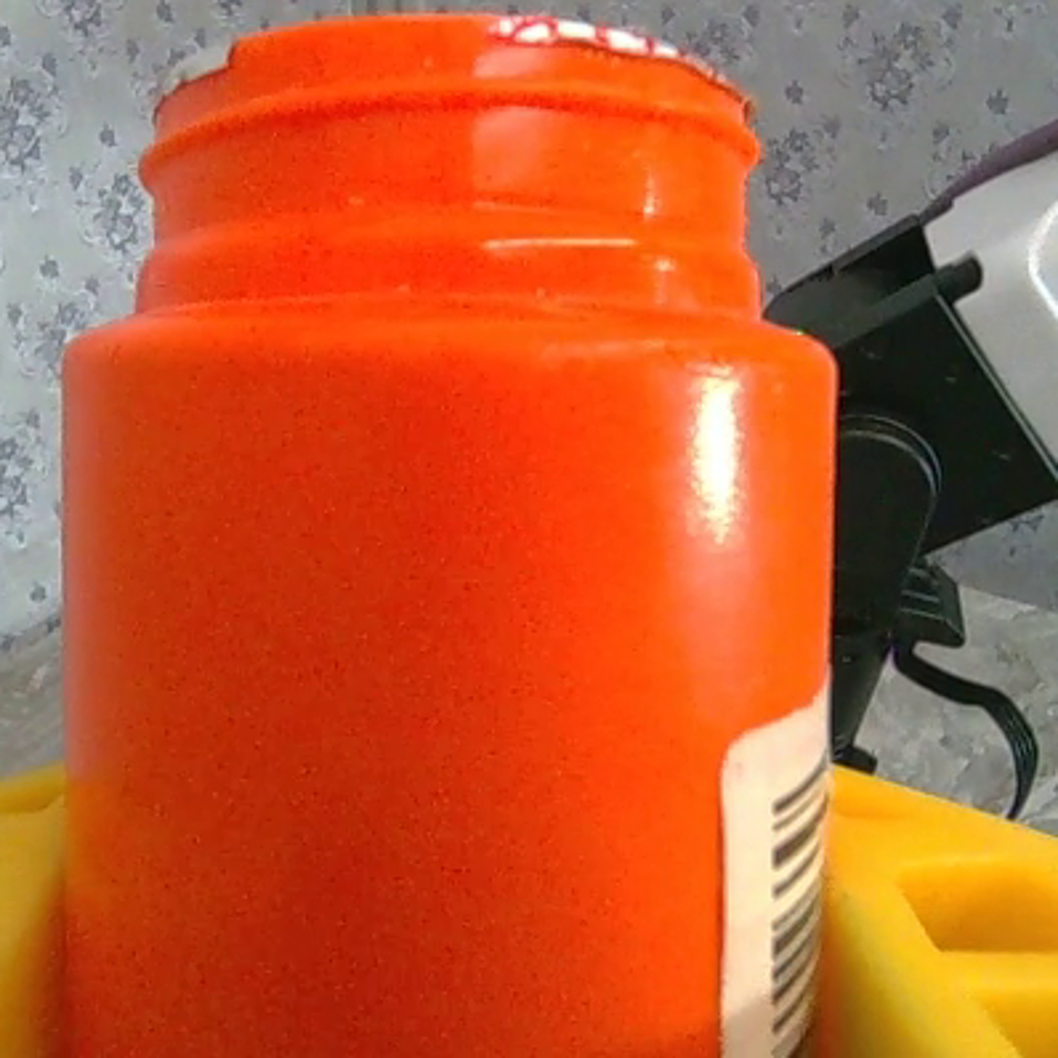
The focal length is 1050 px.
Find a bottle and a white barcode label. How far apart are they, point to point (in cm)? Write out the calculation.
Bottle: pixel (447, 458), depth ≈ 4.9 cm
White barcode label: pixel (777, 764), depth ≈ 5.6 cm
Difference across the image ≈ 2.5 cm
Depth difference = 5.6 - 4.9 = 0.7 cm
Distance = sqrt(difference across the image^2 + depth difference^2) = sqrt(2.5^2 + 0.7^2) = 2.6 cm
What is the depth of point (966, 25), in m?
0.58
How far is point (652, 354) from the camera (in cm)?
5.1
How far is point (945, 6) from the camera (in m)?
0.58
